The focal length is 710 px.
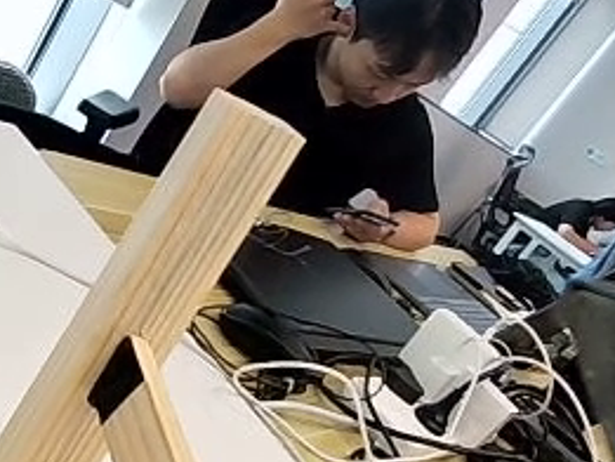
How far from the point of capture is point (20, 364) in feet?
1.36

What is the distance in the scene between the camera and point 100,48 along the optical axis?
1.89 m

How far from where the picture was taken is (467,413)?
27.50 inches

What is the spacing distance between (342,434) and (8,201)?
34.3cm

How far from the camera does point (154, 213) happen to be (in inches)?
9.56

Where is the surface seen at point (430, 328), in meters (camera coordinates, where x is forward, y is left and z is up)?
(0.773, -0.128, -0.104)

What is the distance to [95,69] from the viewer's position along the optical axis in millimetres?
1891

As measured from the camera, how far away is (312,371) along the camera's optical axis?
2.053 feet

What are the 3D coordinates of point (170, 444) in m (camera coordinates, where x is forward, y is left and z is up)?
(0.207, 0.041, -0.063)

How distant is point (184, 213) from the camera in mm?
243

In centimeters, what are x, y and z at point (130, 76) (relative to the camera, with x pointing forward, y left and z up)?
(181.4, 45.6, 39.8)

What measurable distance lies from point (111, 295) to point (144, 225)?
2.7 centimetres

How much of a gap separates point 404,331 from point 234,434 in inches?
15.68

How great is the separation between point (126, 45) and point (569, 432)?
1.45m

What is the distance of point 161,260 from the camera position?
0.24 metres

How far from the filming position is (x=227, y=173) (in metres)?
0.25

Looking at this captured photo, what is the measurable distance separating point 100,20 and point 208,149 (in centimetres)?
182.4
